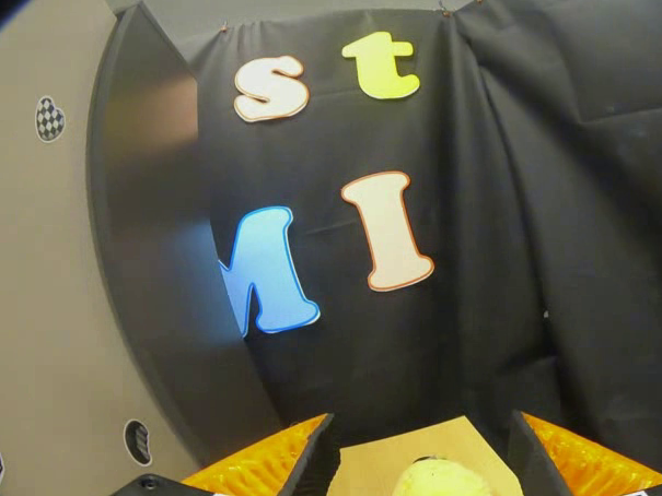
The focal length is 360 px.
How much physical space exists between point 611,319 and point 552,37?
2.446 ft

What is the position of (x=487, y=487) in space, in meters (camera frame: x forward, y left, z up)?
(0.375, -0.212, -0.418)

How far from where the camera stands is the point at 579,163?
0.562 m

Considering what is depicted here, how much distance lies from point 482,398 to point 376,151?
796 millimetres

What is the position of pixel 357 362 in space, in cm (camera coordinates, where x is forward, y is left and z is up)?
(79.9, -5.4, -31.0)

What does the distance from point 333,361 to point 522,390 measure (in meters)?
0.496

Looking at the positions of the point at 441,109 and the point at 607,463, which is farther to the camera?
the point at 441,109

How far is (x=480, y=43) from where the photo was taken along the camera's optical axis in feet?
2.553

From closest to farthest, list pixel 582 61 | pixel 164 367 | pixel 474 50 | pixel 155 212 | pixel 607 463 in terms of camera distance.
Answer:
pixel 607 463, pixel 164 367, pixel 155 212, pixel 582 61, pixel 474 50

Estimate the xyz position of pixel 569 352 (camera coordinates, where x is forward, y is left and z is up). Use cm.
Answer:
(59.4, -50.5, -25.6)

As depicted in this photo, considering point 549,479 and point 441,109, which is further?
point 441,109

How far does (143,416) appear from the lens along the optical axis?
25.8cm

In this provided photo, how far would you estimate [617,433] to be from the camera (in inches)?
17.73

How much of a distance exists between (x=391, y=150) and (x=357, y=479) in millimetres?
881

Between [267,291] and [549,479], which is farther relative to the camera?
[267,291]

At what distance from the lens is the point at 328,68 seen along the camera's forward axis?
866mm

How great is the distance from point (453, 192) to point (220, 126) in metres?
0.624

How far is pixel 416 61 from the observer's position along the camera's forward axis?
897mm

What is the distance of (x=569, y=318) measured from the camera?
0.601 meters

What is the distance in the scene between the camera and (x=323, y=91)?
857 mm

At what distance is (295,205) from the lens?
818mm

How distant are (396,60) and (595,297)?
897 mm

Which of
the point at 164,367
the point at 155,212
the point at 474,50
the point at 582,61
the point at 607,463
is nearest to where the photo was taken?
the point at 607,463
